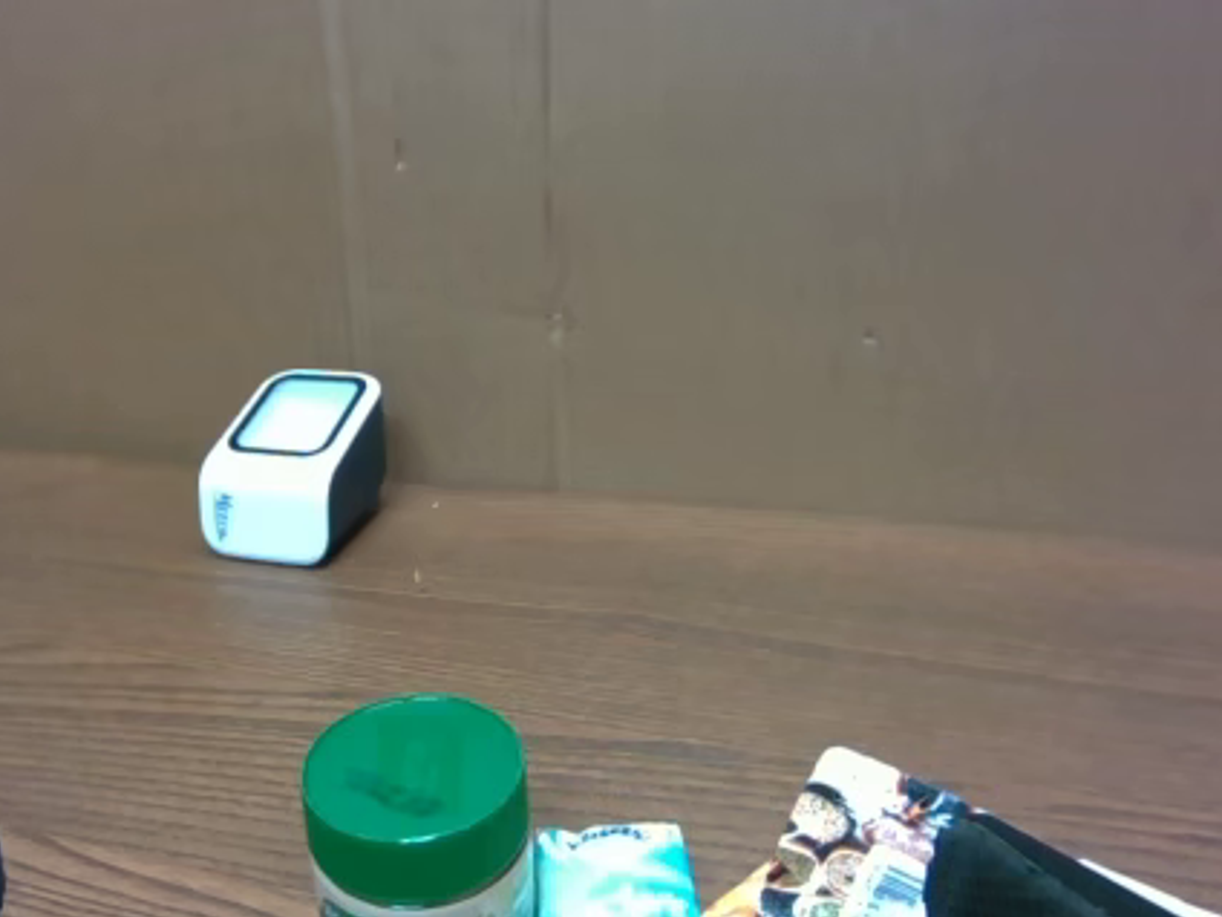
Pushing the ribbed green lid from its right side in the image, would it travel toward the middle or the edge of the photo? Answer in JSON.
Answer:
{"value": "the edge"}
Hit the ribbed green lid sideways toward the nearest side edge of the frame. Which way is that, left or right? Answer in JSON.
Answer:
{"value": "left"}
